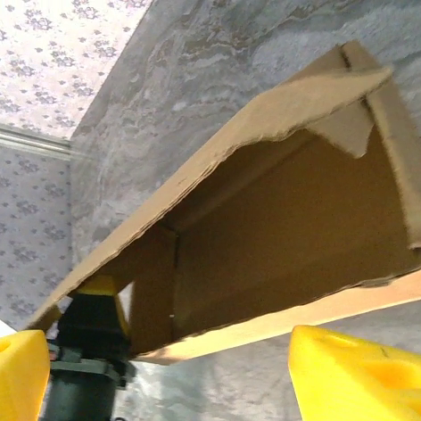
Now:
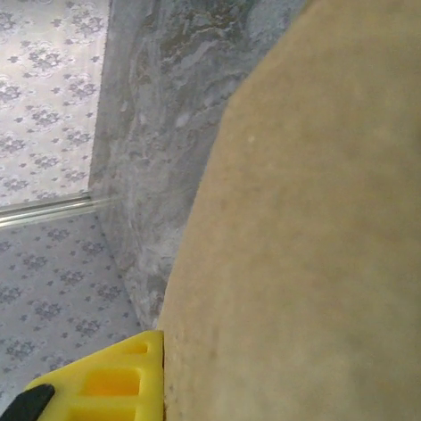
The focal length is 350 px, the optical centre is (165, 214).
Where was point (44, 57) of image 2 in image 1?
[85, 7]
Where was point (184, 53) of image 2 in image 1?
[201, 55]
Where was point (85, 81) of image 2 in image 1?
[110, 44]
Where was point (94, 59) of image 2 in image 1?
[126, 29]
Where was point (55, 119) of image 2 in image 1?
[70, 63]
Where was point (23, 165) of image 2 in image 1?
[24, 91]
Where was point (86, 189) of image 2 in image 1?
[68, 137]
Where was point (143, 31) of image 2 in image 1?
[176, 25]
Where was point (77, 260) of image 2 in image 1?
[36, 195]
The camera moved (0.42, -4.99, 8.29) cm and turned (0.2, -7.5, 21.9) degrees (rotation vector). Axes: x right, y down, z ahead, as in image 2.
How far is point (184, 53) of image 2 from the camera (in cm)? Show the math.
In image 1: (201, 55)
Lens distortion: small
Without the rotation = (201, 55) rotated by (-0.2, 7.5, -21.9) degrees = (184, 44)
Parallax in y = 44 - 53 = -9 px, too small to triangulate
Estimated depth: about 37.5 cm
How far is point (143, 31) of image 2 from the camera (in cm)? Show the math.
In image 1: (176, 25)
Lens distortion: small
Without the rotation = (176, 25) rotated by (-0.2, 7.5, -21.9) degrees = (150, 28)
Parallax in x = 150 - 143 = 7 px, too small to triangulate
Estimated depth: about 44.7 cm
